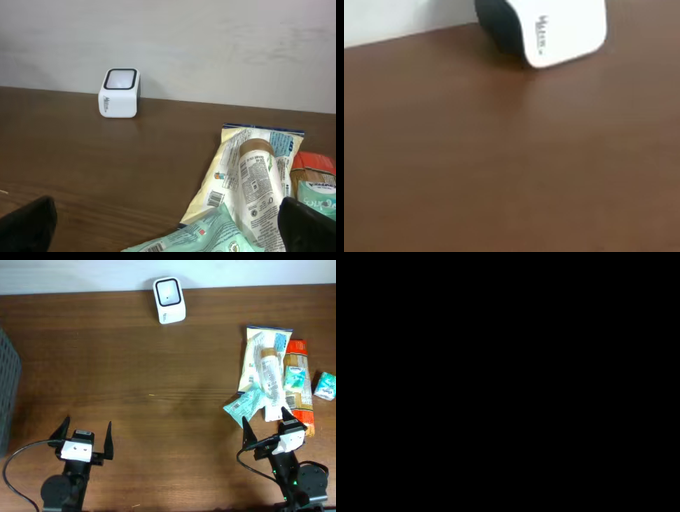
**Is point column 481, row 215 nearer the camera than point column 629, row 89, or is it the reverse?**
point column 481, row 215

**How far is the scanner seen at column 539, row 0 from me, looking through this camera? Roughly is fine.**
20 inches

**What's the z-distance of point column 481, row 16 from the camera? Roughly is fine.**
24 inches

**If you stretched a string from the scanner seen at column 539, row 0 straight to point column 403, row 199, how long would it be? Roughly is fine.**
9 inches

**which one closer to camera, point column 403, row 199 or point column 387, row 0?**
point column 403, row 199

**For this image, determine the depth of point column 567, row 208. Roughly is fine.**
15 inches

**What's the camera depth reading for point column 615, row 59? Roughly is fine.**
22 inches

